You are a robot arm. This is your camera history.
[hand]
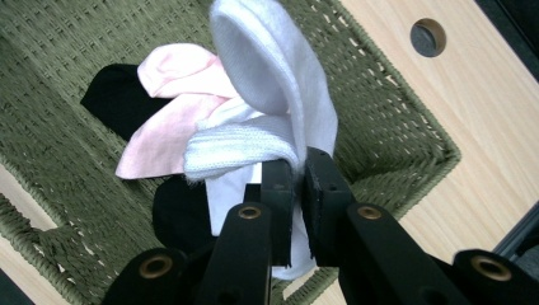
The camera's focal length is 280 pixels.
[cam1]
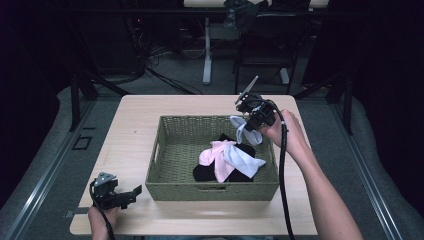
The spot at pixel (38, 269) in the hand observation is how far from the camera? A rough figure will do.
roughly 16 cm
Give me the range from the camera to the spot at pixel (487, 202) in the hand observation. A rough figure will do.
roughly 34 cm
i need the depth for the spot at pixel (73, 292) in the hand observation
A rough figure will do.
roughly 16 cm
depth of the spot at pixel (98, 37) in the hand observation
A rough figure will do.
roughly 28 cm
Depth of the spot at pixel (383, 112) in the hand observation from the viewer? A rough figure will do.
roughly 24 cm
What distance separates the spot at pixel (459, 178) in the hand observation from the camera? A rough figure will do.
roughly 33 cm
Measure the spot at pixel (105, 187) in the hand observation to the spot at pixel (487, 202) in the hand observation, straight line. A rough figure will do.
roughly 44 cm
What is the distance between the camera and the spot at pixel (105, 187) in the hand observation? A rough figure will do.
roughly 27 cm
